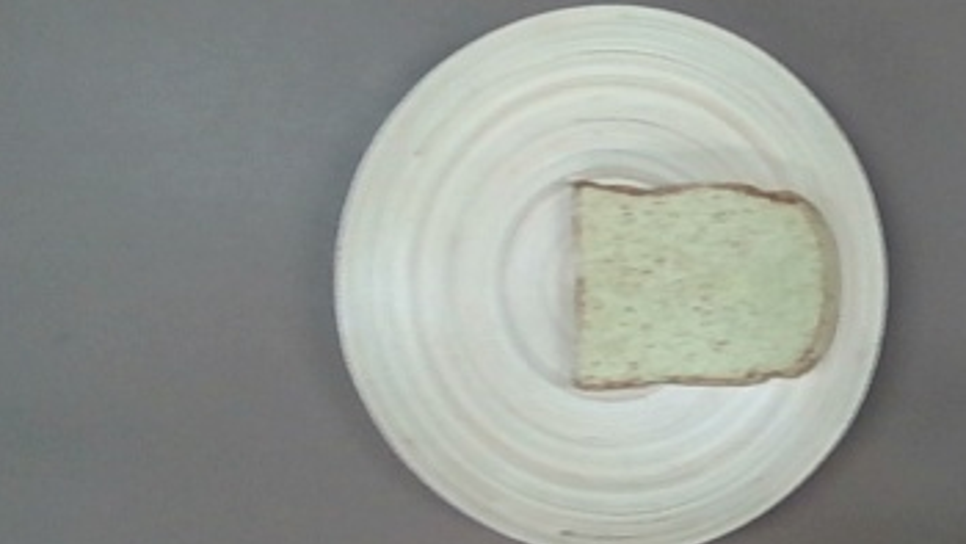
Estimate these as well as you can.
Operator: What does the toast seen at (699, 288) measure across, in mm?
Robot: ~143 mm.
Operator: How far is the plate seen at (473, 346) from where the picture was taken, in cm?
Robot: ~61 cm.
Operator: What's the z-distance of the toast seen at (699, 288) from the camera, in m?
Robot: ~0.58 m.
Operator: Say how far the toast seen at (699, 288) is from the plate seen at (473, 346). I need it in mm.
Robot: ~132 mm.
